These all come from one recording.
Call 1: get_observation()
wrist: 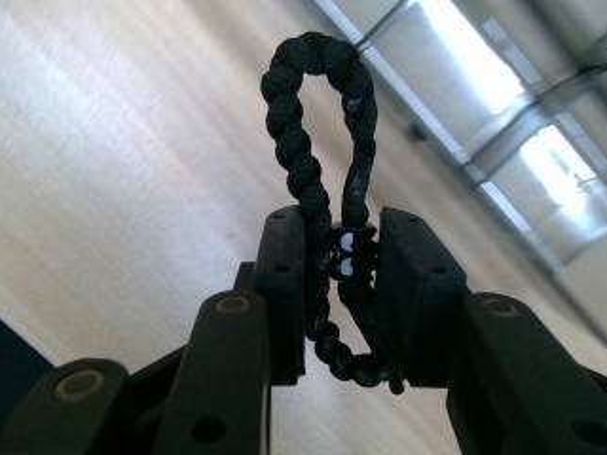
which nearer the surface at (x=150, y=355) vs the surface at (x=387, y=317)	surface at (x=387, y=317)
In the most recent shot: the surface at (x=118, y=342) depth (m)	0.17
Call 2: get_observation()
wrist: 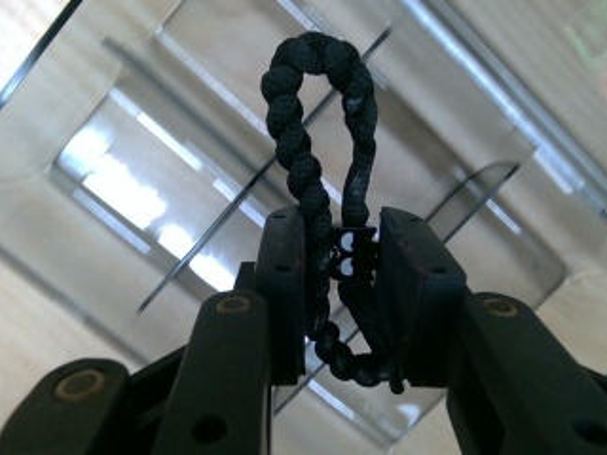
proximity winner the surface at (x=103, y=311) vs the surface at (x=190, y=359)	surface at (x=190, y=359)
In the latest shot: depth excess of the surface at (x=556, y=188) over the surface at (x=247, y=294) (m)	0.08
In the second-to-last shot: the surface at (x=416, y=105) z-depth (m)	0.15
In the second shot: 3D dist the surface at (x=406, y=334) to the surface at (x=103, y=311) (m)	0.13
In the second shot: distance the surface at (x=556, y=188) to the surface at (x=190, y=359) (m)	0.15
